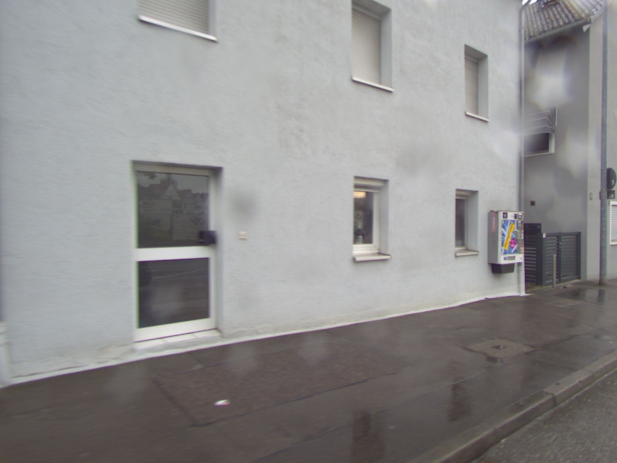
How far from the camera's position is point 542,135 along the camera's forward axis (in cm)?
1256

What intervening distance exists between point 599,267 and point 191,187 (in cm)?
1228

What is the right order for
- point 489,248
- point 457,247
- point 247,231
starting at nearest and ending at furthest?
point 247,231 → point 457,247 → point 489,248

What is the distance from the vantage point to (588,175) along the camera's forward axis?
11426 millimetres

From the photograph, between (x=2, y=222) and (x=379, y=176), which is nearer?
(x=2, y=222)

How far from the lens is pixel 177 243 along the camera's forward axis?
482cm

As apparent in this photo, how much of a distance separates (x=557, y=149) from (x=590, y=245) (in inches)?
115

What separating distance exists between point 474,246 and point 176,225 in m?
5.77

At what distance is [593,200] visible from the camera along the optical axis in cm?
1147

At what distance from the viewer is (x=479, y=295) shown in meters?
7.81

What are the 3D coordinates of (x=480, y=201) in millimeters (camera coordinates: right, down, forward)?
(3367, -564, 7898)

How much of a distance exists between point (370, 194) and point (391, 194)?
17.0 inches

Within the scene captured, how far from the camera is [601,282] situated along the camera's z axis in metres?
10.6

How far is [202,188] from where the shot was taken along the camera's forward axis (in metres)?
4.96

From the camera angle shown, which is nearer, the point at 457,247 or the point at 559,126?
the point at 457,247

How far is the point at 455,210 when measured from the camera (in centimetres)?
788

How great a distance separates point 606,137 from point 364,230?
8.39 meters

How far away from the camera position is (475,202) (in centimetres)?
797

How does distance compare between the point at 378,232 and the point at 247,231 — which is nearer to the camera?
the point at 247,231

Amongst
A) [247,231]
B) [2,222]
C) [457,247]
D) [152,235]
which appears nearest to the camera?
[2,222]

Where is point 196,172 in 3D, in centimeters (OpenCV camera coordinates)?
(-130, -66, 495)

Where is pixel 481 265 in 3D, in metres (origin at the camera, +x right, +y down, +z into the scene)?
(3.41, 0.64, 7.93)

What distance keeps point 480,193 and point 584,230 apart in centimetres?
585
